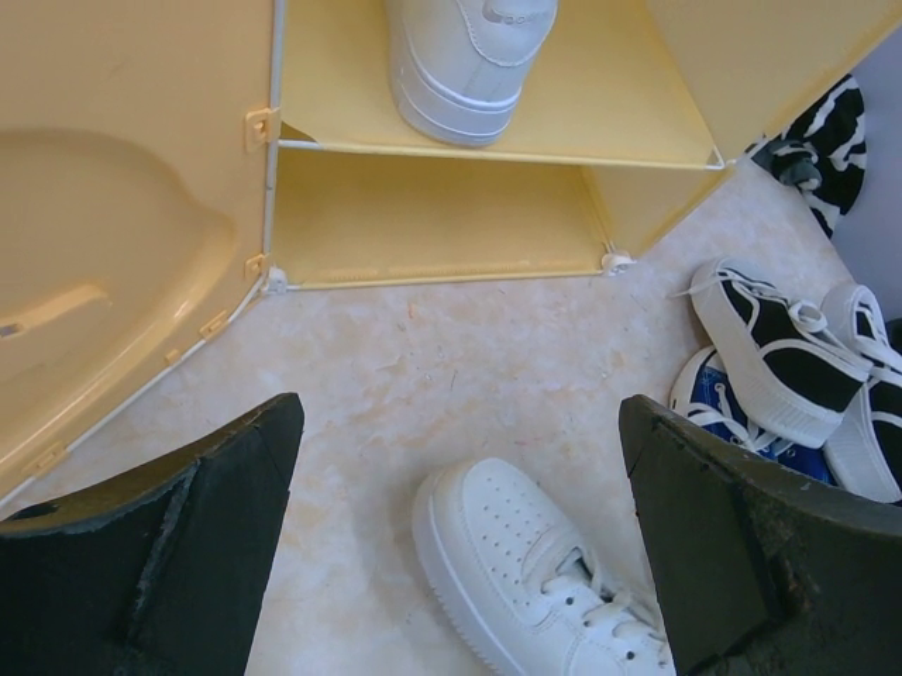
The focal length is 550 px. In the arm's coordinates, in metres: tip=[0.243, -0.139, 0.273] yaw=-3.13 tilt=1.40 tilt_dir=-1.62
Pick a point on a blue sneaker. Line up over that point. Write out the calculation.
Blue sneaker: at (702, 397)
Going straight down, the gripper lands at: (338, 552)
Offset right in the image ~ 0.302 m
Offset up in the image ~ 0.142 m
Image right, in the arm's axes = (cos(yaw), sin(yaw)) = (cos(-3.13), sin(-3.13)) = (-1.000, -0.012)
Image up, in the arm's axes = (-sin(yaw), cos(yaw)) = (0.012, -1.000)
Move = offset right * image right + offset up * image up = 0.302 * (-1.000, -0.012) + 0.142 * (0.012, -1.000) = (-0.300, -0.146) m
Target = tip + move = (0.243, -0.139) + (-0.300, -0.146) = (-0.057, -0.285) m
Length of the move = sqrt((-0.300)**2 + (-0.146)**2) = 0.334 m
Lined up to begin with (within 0.02 m)? 0.334 >= 0.02, so no
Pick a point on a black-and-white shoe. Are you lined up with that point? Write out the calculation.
Black-and-white shoe: at (797, 379)
Going straight down, the gripper lands at: (338, 552)
Offset right in the image ~ 0.325 m
Offset up in the image ~ 0.128 m
Image right, in the arm's axes = (cos(yaw), sin(yaw)) = (cos(-3.13), sin(-3.13)) = (-1.000, -0.012)
Image up, in the arm's axes = (-sin(yaw), cos(yaw)) = (0.012, -1.000)
Move = offset right * image right + offset up * image up = 0.325 * (-1.000, -0.012) + 0.128 * (0.012, -1.000) = (-0.323, -0.132) m
Target = tip + move = (0.243, -0.139) + (-0.323, -0.132) = (-0.080, -0.271) m
Length of the move = sqrt((-0.323)**2 + (-0.132)**2) = 0.349 m
Lined up (within 0.02 m)? 0.349 >= 0.02, so no
